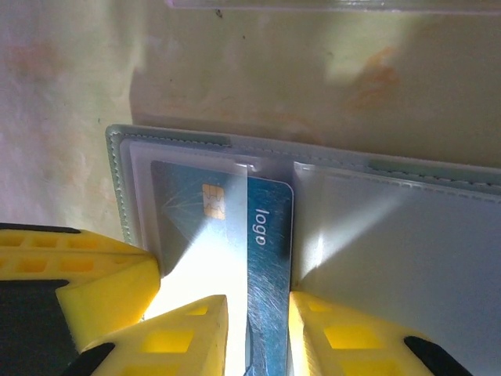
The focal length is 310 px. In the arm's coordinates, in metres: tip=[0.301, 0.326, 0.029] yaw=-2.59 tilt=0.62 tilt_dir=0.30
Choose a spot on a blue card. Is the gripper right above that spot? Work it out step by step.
Blue card: at (270, 227)
Going straight down, the gripper lands at: (275, 291)
Error right in the picture ≈ -0.001 m
Error up in the picture ≈ 0.023 m
Picture right, in the arm's axes = (cos(yaw), sin(yaw)) = (cos(-2.59), sin(-2.59)) = (-0.852, -0.524)
Picture up, in the arm's axes = (-sin(yaw), cos(yaw)) = (0.524, -0.852)
Move = error right × picture right + error up × picture up = -0.001 × (-0.852, -0.524) + 0.023 × (0.524, -0.852) = (0.013, -0.019) m
New position = tip + move = (0.301, 0.326) + (0.013, -0.019) = (0.314, 0.307) m
Distance to move = √(0.013² + (-0.019)²) = 0.023 m
Lined up (within 0.02 m)? 0.023 ≥ 0.02, so no
